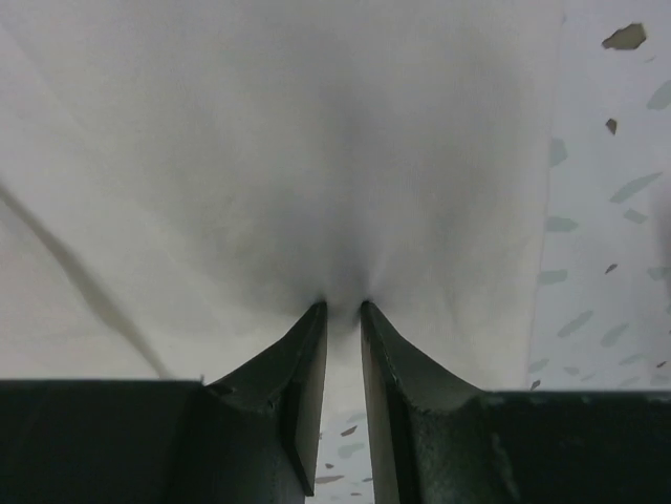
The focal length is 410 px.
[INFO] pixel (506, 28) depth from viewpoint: 9.1 centimetres
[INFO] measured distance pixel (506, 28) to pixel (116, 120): 9.0 centimetres
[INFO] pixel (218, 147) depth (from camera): 10.1 centimetres
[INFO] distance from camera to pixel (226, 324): 15.0 centimetres
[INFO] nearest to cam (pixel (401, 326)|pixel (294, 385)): pixel (294, 385)
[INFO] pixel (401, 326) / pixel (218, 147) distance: 9.6 centimetres
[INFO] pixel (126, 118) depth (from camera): 9.4 centimetres
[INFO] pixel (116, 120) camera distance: 9.4 centimetres
